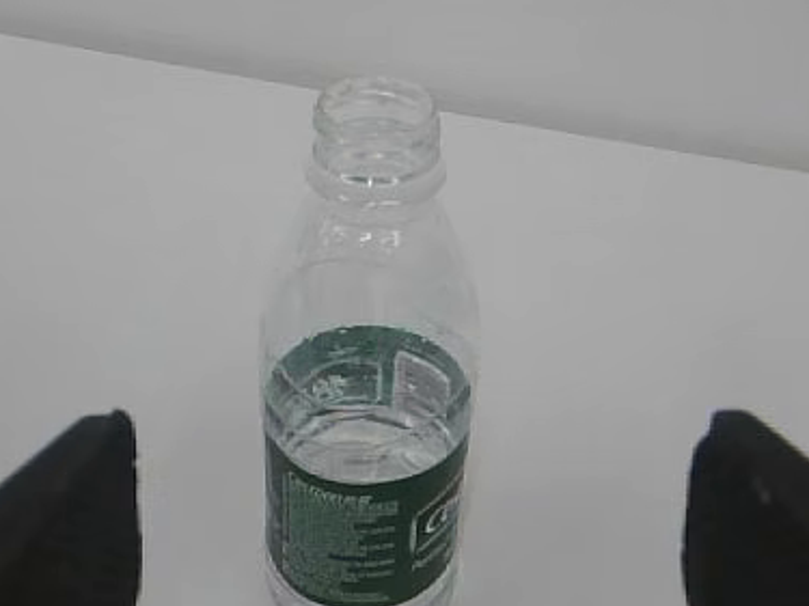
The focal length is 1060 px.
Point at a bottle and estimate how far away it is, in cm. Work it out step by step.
Position in the image: (372, 320)
Edge pixels: (262, 365), (475, 365)
Apparent span = 475 − 262 = 213 px
Actual span ≈ 5.7 cm
Distance from the camera = focal length × actual span / apparent span = 1060 × 5.7 / 213 = 28.4 cm
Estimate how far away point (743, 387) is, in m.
0.426
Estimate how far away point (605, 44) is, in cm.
56.5
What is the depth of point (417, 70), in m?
0.599
